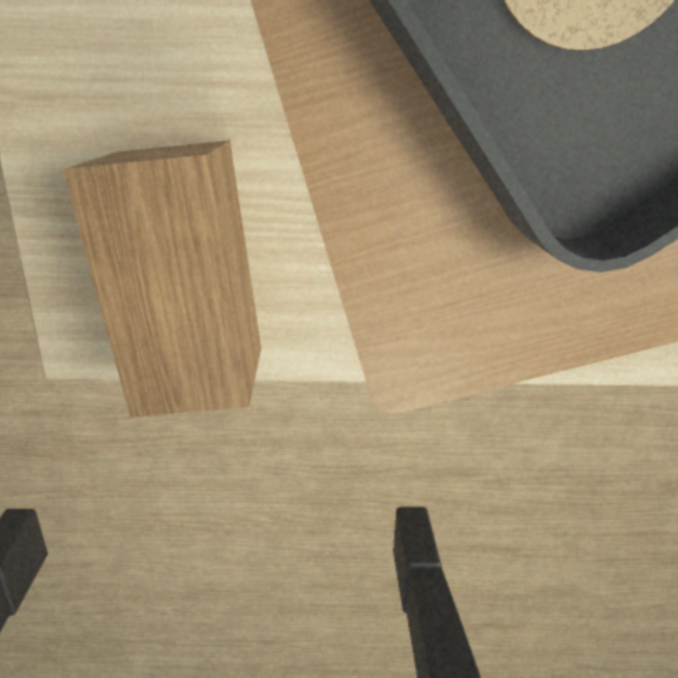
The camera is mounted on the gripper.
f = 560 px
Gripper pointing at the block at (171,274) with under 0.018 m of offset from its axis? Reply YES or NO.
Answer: NO
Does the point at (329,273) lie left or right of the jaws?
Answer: That's right.
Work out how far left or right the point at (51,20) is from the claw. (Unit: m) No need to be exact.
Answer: Estimate: 0.09 m to the left.
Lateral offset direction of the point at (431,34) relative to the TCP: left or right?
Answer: Right, judging by the image.
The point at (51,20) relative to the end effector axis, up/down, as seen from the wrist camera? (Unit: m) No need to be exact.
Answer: Just 0.12 m up.
